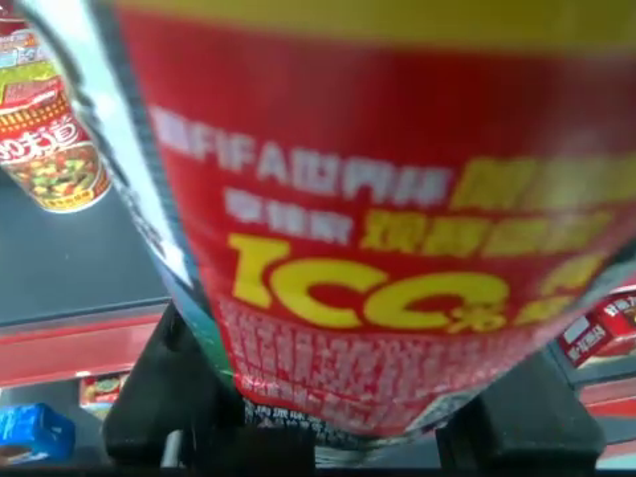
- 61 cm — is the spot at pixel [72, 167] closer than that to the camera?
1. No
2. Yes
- 2
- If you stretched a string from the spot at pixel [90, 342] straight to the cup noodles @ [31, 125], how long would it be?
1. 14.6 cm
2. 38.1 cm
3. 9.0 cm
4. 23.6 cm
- 1
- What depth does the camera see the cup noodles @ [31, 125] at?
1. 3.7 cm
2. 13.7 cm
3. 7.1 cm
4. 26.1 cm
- 4
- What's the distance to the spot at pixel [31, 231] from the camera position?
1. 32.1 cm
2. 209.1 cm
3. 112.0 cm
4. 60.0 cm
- 1
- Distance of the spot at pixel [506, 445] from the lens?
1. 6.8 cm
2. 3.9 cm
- 1
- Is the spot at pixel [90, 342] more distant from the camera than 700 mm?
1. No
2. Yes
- 1
